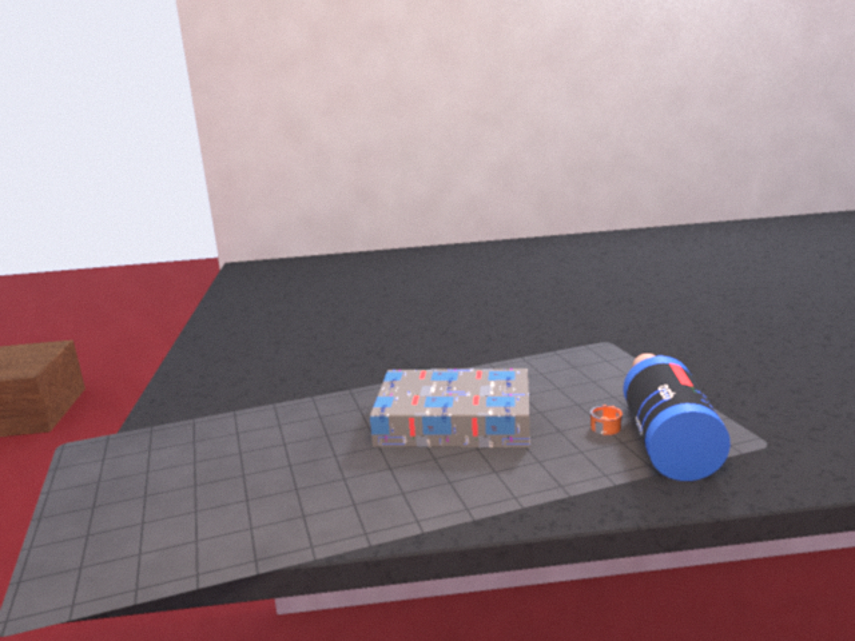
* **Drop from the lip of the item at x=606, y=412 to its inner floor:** 1.3 cm
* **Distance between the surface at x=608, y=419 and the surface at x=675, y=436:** 10.0 cm
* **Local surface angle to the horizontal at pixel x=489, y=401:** 0°
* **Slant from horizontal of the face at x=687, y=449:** 90°
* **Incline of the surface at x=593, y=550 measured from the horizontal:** 90°
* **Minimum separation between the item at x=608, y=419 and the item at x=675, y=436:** 0.8 cm
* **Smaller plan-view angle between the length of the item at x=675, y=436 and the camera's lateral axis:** 86°
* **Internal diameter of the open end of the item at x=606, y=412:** 2.8 cm
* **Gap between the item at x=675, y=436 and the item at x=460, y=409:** 9.8 cm
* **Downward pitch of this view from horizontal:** 20°
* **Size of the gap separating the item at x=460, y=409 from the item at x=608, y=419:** 6.3 cm
